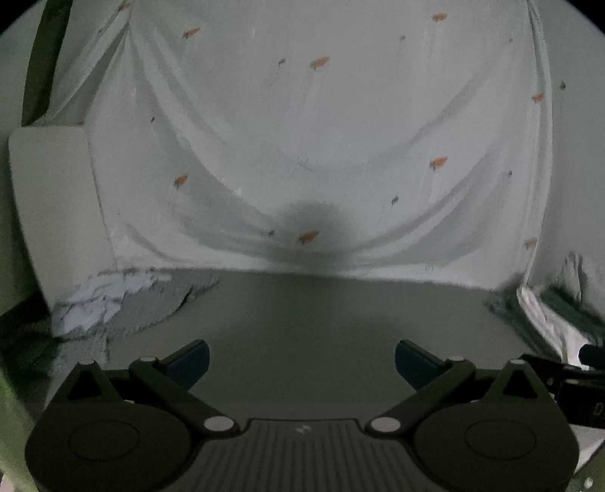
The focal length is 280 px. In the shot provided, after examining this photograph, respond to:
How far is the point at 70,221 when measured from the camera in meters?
0.652

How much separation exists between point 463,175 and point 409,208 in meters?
0.217

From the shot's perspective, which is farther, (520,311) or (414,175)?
(414,175)

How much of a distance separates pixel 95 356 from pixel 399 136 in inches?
38.67

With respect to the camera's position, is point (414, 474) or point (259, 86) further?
point (259, 86)

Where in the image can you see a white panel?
(57, 212)

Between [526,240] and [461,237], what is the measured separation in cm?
28.6

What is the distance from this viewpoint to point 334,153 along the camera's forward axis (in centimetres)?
78.0

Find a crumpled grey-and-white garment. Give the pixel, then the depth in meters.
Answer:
(114, 303), 0.664 meters

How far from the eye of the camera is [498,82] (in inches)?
23.66

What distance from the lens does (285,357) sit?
0.566 meters

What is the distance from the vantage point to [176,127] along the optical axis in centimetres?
76.2

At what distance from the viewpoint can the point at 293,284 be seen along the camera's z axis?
0.860m

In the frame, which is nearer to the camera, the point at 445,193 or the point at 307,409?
the point at 307,409

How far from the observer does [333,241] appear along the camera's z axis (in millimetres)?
894

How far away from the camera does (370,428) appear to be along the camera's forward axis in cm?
6.0

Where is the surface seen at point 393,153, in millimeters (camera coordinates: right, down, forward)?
(274, -362, 760)

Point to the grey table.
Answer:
[303,322]

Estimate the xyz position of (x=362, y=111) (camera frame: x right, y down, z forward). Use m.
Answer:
(0.179, -0.479, 0.719)

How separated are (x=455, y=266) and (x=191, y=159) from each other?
95.2 centimetres
